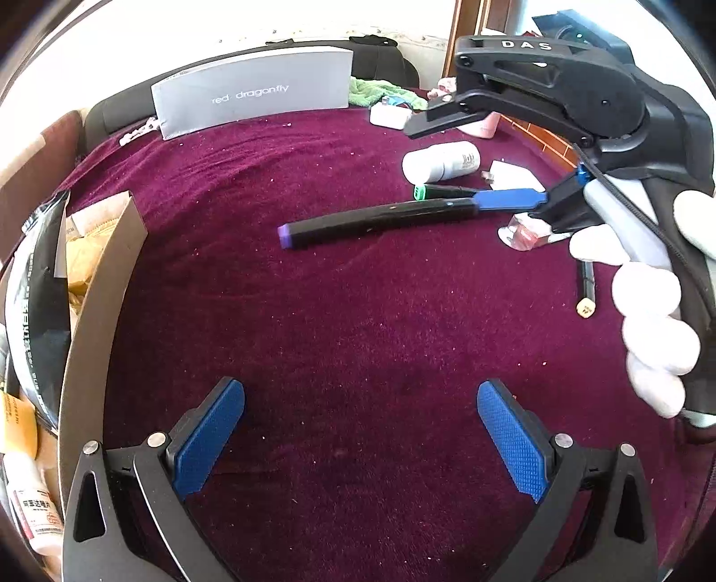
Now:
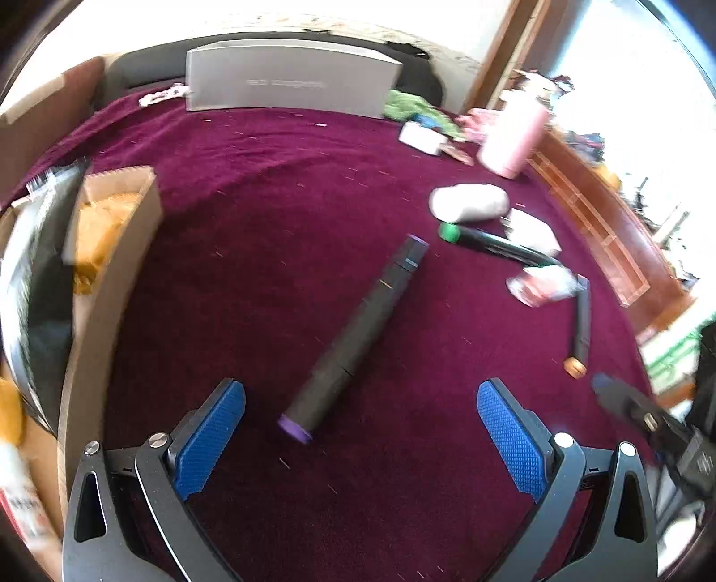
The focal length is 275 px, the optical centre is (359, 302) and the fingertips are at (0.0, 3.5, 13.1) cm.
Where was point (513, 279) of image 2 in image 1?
[502, 227]
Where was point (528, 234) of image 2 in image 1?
[510, 181]
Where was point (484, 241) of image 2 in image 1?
[461, 195]
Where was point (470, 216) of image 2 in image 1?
[444, 174]
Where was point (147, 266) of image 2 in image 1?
[136, 278]
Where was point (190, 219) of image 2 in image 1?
[172, 232]
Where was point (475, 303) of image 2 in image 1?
[461, 257]
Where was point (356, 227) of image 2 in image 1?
[326, 207]
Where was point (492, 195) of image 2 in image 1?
[463, 149]
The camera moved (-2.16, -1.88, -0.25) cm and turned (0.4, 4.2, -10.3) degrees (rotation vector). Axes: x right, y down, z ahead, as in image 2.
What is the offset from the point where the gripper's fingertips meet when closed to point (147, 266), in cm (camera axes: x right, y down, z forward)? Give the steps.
In image 1: (136, 278)
Lens distortion: too large to triangulate
Depth ~ 13.1 cm
Right of the camera ~ -13.0 cm
Down from the camera ~ -2.2 cm
From the fingertips = (right, down, depth) - fingertips = (-13.0, -2.2, 13.1) - (0.0, 3.5, 13.1) = (-13.0, -5.7, 0.0) cm
Between the fingers? no
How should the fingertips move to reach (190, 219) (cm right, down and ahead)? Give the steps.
In image 1: (172, 232)
Lens distortion: too large to triangulate
Depth ~ 15.8 cm
Right of the camera ~ -11.7 cm
Down from the camera ~ -5.8 cm
From the fingertips = (right, down, depth) - fingertips = (-11.7, -5.8, 15.8) - (0.0, 3.5, 13.1) = (-11.7, -9.3, 2.7) cm
Between the fingers? no
